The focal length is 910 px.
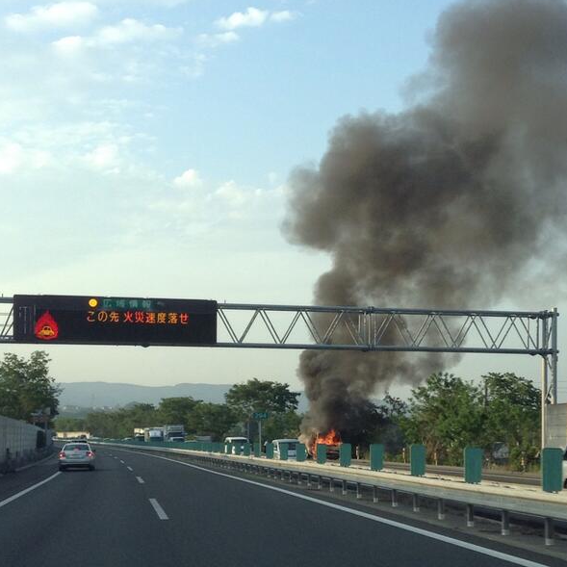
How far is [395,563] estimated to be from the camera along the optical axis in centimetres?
1033

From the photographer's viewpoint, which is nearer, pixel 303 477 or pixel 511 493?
pixel 511 493

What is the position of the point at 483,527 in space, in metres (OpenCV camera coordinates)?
(3.23, 3.93, 14.74)

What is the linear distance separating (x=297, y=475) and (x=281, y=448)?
16847mm

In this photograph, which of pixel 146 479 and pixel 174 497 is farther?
pixel 146 479

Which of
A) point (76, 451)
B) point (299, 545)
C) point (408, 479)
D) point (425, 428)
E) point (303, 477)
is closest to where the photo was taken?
point (299, 545)

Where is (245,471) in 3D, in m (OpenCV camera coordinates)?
(-1.60, 8.00, 38.95)

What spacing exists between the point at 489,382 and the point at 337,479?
56809mm

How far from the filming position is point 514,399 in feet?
254

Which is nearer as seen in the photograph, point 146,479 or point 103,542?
point 103,542

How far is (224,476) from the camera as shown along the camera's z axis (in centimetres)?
3320

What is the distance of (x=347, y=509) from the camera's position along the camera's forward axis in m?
17.9

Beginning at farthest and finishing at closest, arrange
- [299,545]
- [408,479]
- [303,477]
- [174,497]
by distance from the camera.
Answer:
1. [303,477]
2. [174,497]
3. [408,479]
4. [299,545]

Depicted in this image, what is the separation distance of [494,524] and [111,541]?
6.52m

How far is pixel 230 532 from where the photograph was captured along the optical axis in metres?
13.5

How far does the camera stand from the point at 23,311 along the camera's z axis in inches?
1569

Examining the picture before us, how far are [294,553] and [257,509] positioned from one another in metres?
6.74

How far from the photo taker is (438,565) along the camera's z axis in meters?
10.2

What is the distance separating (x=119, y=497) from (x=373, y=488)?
6.10m

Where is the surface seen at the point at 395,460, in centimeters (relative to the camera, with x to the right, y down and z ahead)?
(780, 1238, 6386)

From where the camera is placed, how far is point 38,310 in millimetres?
39764

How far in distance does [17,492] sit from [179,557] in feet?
52.3

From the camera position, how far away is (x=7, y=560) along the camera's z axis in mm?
10809
